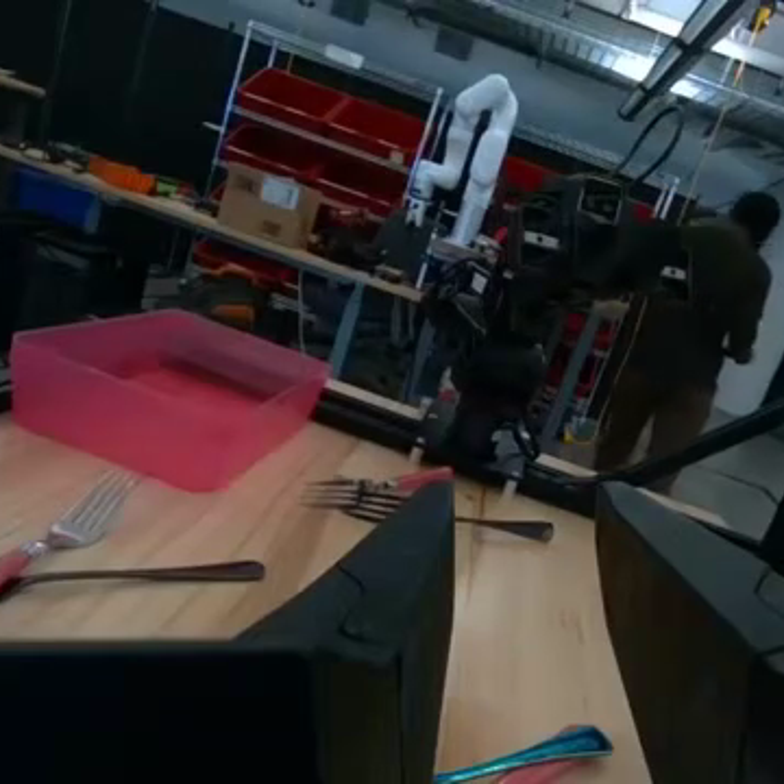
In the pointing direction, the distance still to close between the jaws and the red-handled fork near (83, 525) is 11.5 in.
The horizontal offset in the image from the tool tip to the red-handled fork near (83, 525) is 10.2 in left.
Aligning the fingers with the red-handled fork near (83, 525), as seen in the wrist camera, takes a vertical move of 6.8 in down.
